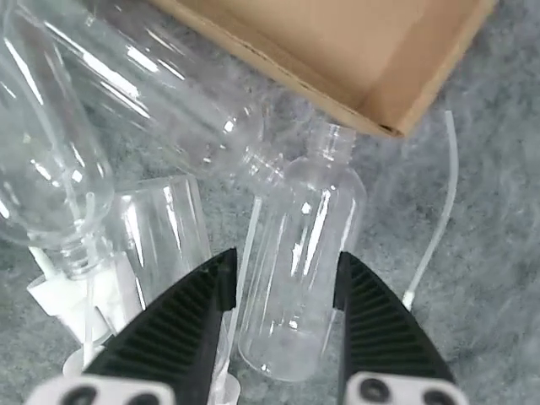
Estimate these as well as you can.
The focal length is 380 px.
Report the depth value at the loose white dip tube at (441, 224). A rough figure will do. Maybe 8 in.
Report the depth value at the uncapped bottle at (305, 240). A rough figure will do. Maybe 8 in.
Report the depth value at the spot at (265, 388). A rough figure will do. Maybe 9 in.
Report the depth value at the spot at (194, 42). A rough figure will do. Maybe 7 in.
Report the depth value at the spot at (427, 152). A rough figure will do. Maybe 7 in.
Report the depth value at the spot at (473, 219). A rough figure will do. Maybe 8 in.
